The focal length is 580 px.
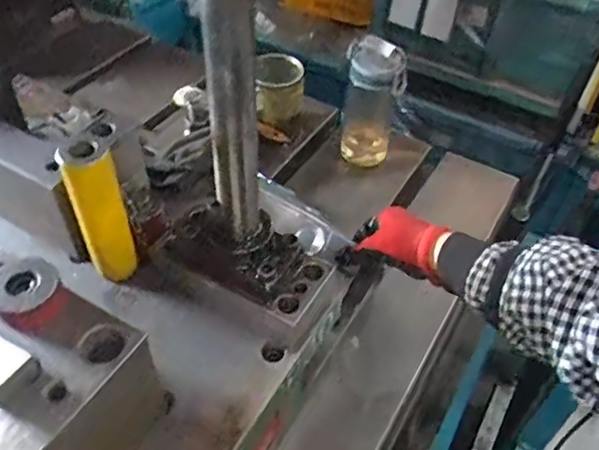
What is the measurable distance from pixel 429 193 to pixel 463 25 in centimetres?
67.6

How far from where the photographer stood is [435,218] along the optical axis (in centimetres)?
115.7

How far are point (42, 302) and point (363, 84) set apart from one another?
0.525 meters

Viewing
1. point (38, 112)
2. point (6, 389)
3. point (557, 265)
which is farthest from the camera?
point (38, 112)

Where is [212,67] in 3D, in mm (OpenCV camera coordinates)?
(-54, -98, 362)

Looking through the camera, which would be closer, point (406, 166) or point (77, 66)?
point (406, 166)

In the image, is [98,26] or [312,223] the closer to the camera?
[312,223]

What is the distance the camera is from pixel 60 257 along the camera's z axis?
0.549m

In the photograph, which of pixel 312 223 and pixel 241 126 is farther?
pixel 312 223

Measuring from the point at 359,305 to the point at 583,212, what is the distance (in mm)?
771

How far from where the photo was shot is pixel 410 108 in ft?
5.748

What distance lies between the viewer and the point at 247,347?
1.626 ft

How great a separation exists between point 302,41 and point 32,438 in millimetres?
2039

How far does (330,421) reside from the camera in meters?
0.609

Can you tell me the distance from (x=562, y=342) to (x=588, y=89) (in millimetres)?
563

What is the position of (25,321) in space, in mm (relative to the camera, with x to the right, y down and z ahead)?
(-178, 63, 379)

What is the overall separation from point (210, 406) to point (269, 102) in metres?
0.480

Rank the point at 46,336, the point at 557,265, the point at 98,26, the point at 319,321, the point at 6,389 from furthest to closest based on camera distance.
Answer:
the point at 98,26
the point at 319,321
the point at 557,265
the point at 46,336
the point at 6,389

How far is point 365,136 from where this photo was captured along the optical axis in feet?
2.759

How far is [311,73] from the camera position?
2.312 meters

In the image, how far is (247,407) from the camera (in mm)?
459

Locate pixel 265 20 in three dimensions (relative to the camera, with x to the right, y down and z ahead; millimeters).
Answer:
(-128, -776, 2212)

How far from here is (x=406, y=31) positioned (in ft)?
5.318
